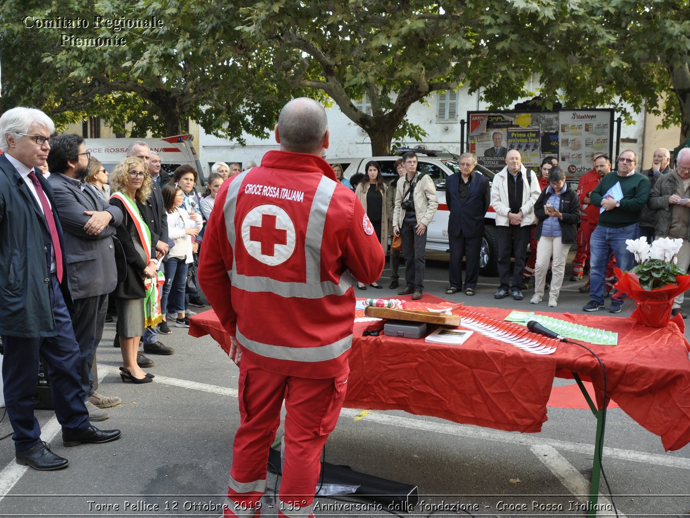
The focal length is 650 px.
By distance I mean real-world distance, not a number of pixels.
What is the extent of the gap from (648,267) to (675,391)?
0.94m

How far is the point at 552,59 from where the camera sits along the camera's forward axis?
9.71m

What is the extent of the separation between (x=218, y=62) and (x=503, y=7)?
5.90m

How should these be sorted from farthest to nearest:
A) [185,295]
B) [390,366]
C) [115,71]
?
[115,71]
[185,295]
[390,366]

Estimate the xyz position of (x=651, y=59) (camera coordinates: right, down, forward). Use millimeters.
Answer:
(5172, -3360, 10850)

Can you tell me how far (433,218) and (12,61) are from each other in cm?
1116

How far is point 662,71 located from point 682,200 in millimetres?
8333

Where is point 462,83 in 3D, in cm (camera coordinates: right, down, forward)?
(248, -370, 1363)

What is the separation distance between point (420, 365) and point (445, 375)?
14 centimetres

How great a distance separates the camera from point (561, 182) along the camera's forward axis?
859cm

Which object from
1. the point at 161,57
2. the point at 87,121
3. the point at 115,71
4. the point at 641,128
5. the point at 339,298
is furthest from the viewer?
the point at 87,121

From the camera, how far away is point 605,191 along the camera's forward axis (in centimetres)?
823

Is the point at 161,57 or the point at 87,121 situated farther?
the point at 87,121

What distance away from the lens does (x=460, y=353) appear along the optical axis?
10.6ft

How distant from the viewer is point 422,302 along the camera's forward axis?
411cm

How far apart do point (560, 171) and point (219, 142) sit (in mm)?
30984

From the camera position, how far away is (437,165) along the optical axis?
455 inches

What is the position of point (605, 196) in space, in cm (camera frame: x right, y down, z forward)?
(328, -79, 814)

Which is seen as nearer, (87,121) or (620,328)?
(620,328)

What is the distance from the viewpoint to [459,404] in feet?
10.8

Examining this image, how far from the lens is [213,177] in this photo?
8.76 meters

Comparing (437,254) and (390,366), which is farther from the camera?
(437,254)

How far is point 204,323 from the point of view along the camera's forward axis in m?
3.88
